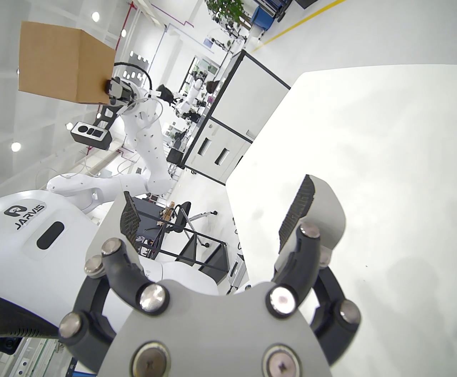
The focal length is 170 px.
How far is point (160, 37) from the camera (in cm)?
576.0
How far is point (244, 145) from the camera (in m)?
1.09
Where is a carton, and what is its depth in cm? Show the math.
Position in the image: (64, 60)
Edges: (59, 99), (70, 27)
Apparent span = sqrt((70 - 59)**2 + (99 - 27)**2) = 73 px
True span ~ 8.2 cm
Depth = focal length * true span / apparent span = 170 * 8.2 / 73 = 19.1 cm
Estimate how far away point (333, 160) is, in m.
0.38
